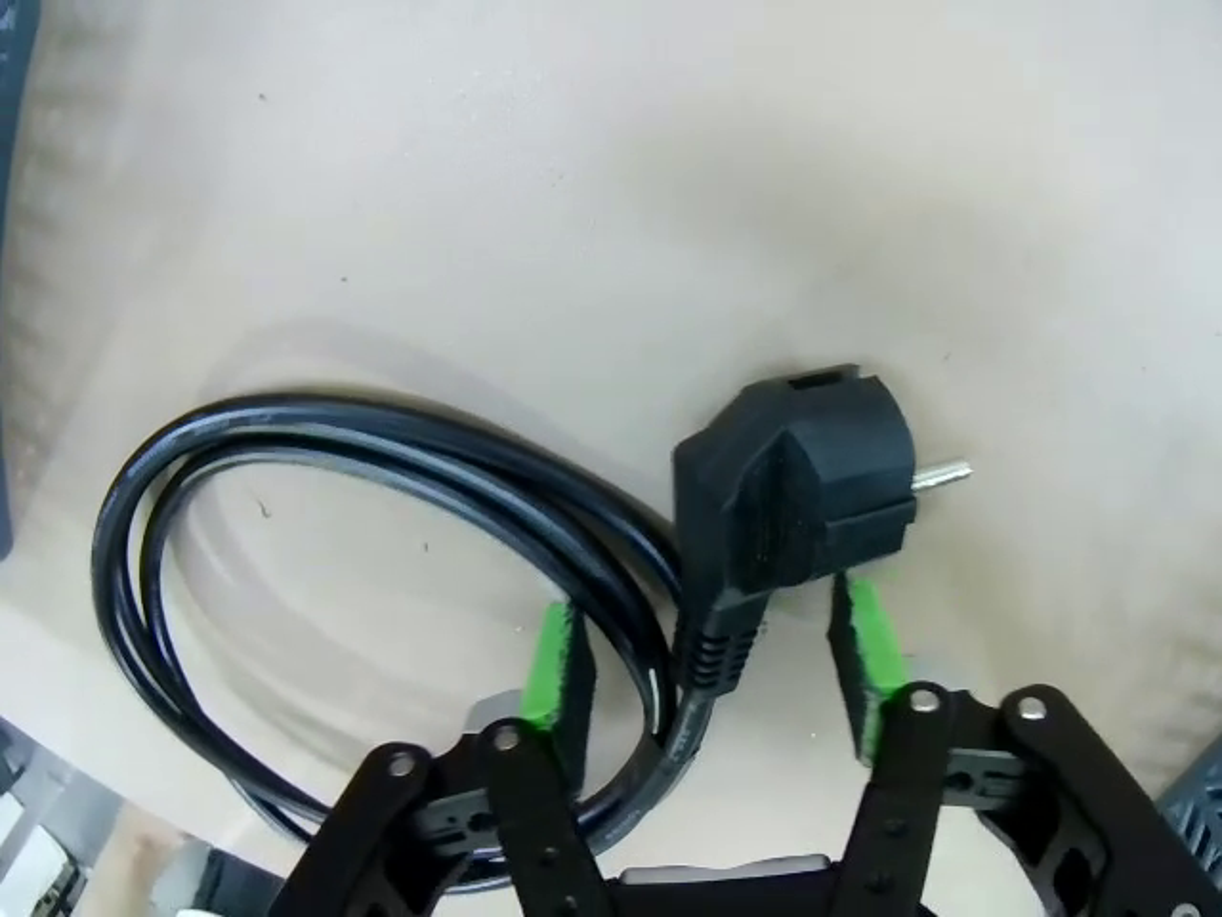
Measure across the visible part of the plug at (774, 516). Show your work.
Actual size ≈ 3.3 cm
Opposite edges: (702, 430), (825, 576)
Apparent size = √((825 - 702)² + (576 - 430)²) = 191 px
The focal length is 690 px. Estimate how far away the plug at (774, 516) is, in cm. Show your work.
Distance from the camera = focal length · actual size / apparent size = 690 · 3.3 / 191 = 11.9 cm
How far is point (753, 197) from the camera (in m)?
0.12
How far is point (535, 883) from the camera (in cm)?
7.4
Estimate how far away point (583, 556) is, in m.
0.14
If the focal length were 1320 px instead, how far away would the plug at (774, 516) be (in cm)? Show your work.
Distance from the camera = focal length · actual size / apparent size = 1320 · 3.3 / 191 = 22.8 cm
